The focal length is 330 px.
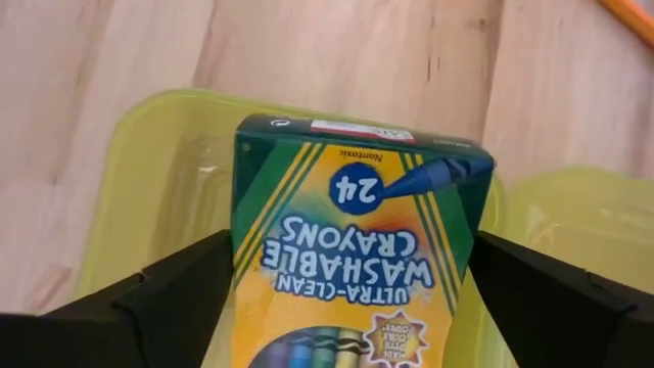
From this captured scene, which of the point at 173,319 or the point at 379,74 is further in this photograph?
the point at 379,74

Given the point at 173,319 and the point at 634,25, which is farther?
the point at 634,25

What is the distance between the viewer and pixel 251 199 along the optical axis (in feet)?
0.317

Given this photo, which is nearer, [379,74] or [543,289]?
[543,289]

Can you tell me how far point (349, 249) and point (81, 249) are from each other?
0.361ft

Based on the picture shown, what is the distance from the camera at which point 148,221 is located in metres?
0.134

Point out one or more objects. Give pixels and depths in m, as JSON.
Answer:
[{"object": "crayon box", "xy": [352, 260], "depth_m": 0.101}]

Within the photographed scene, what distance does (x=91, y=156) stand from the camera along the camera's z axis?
13.4cm

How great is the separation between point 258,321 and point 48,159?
0.356 ft

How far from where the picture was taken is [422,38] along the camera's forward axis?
0.151 metres

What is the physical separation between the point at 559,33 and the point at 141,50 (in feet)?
0.637

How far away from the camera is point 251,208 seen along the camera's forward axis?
0.097 m

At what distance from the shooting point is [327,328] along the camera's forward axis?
105 millimetres

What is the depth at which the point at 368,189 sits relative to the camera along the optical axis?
0.311 ft

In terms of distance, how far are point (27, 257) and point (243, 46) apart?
0.400 feet

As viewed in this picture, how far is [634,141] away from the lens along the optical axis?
0.159m

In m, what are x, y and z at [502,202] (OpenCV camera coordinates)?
(0.080, 0.008, 0.147)

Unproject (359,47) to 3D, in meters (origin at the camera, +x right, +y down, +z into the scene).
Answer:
(0.016, -0.062, 0.147)
